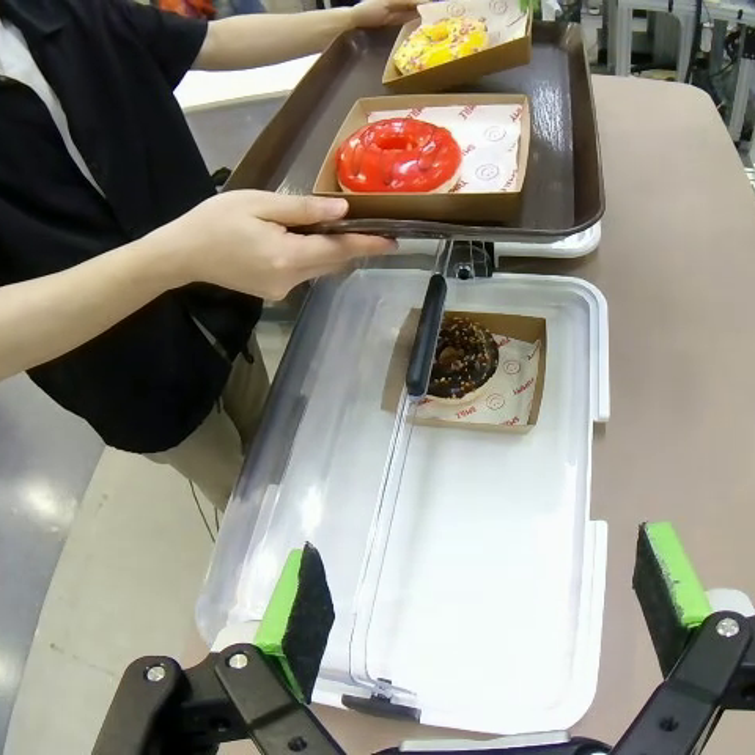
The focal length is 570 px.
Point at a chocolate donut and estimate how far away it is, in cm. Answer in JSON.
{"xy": [466, 362], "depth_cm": 54.9}
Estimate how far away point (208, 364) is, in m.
0.631
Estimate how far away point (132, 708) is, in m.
0.075
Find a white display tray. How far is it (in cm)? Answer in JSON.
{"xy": [475, 612], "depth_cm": 43.6}
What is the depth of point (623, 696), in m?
0.388
